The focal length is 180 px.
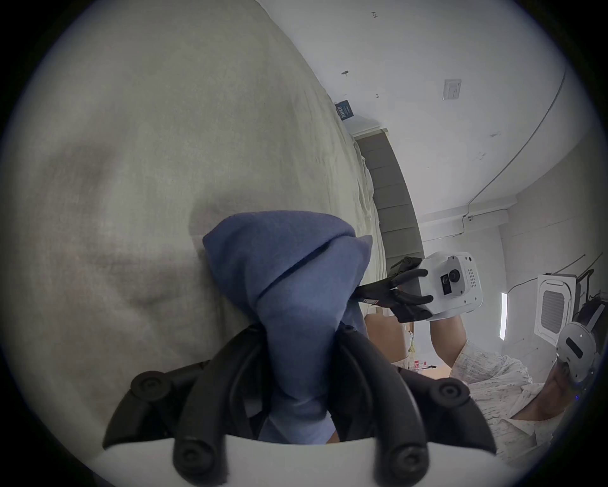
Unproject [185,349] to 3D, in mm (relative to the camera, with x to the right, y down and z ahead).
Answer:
(-55, 49, 62)

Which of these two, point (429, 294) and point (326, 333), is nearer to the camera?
point (326, 333)

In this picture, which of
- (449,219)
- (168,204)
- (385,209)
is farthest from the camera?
(449,219)

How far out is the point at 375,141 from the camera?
1173mm

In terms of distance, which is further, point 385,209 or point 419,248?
point 385,209

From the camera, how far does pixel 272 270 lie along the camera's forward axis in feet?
0.27

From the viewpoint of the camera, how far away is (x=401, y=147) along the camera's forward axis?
4.836 ft

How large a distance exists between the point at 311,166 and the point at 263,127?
11.5 cm

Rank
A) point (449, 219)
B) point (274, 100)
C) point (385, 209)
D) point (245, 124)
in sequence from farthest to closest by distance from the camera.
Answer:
1. point (449, 219)
2. point (385, 209)
3. point (274, 100)
4. point (245, 124)

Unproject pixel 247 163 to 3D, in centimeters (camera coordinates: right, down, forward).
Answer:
(-4.3, -6.1, 12.3)

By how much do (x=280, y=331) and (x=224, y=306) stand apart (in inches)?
1.41

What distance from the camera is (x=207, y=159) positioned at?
8.9 cm

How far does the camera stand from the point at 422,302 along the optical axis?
0.18 meters

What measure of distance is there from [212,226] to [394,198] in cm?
121.0

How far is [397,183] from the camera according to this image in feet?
3.53

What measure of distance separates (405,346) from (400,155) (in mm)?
1880

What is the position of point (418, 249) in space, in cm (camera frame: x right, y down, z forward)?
(70.9, 3.2, 97.7)

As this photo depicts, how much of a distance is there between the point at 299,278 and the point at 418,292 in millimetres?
179

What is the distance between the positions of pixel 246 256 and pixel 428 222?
18.901 feet

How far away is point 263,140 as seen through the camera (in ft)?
0.48

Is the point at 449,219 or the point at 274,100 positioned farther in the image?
the point at 449,219

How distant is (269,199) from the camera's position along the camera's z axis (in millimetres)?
144

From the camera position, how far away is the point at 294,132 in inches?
8.44
